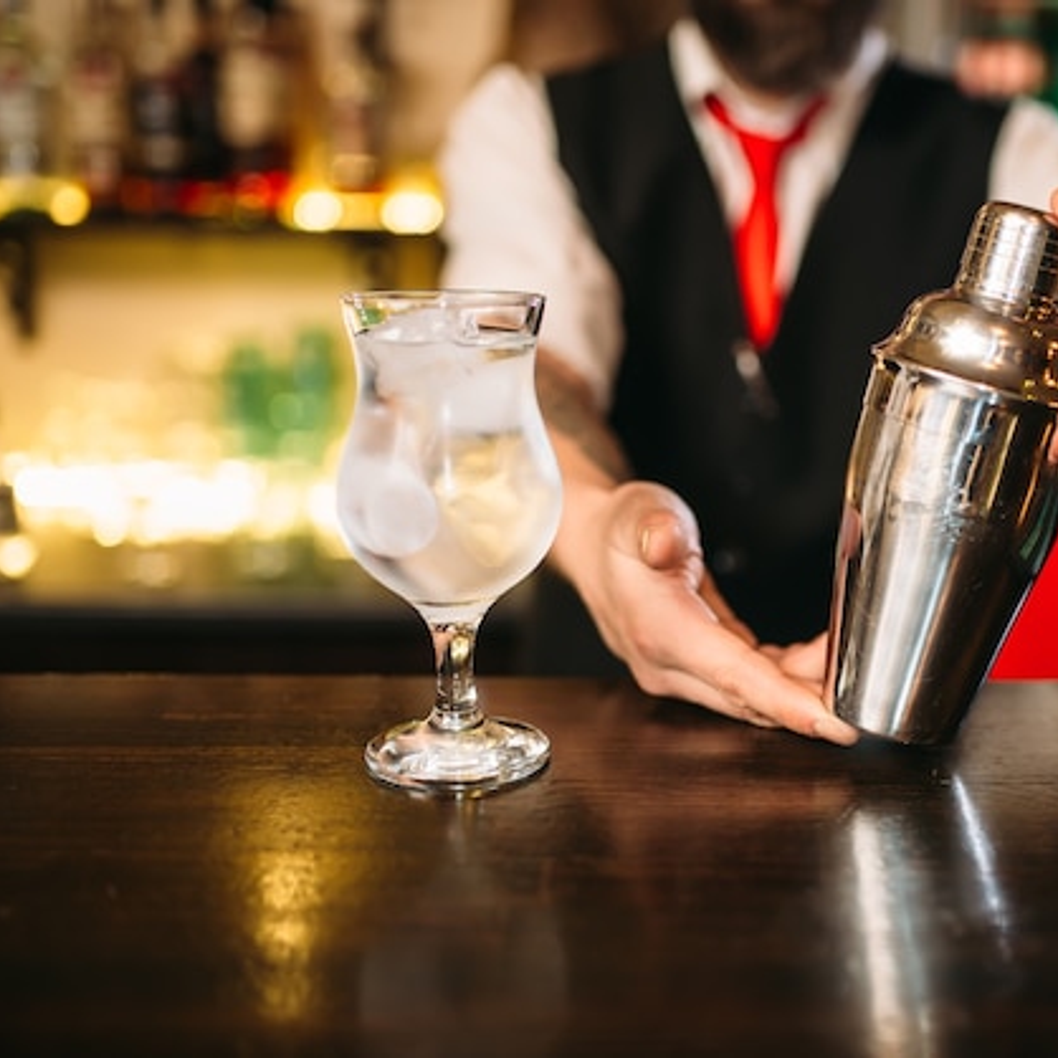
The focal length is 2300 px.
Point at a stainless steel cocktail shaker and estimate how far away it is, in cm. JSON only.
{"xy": [955, 482], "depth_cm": 89.9}
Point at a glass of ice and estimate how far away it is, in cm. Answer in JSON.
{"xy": [449, 504], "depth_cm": 89.9}
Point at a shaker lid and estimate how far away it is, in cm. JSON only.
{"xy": [1003, 310], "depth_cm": 89.5}
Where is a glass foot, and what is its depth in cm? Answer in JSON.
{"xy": [456, 758], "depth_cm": 93.8}
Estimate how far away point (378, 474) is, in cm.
90.0
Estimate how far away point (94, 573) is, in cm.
223.7
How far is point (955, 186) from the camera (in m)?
1.663
